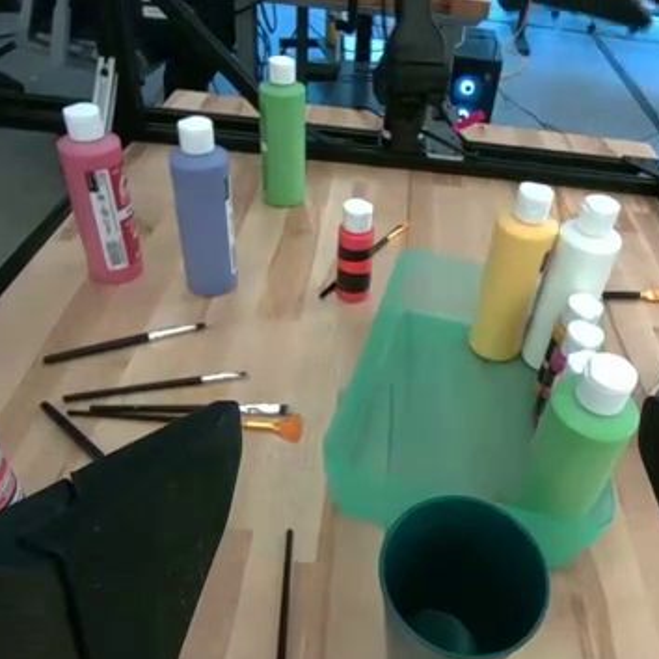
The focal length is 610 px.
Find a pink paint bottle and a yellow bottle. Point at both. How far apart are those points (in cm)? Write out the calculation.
Pink paint bottle: pixel (90, 147), depth ≈ 49.5 cm
Yellow bottle: pixel (524, 231), depth ≈ 46.2 cm
Offset in the image plane ≈ 35.9 cm
Depth offset = 49.5 - 46.2 = 3.3 cm
Distance = √(offset in the image plane² + depth offset²) = √(35.9² + 3.3²) = 36.1 cm
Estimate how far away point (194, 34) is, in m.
0.716
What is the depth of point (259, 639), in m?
0.353
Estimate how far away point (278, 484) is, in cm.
43.3
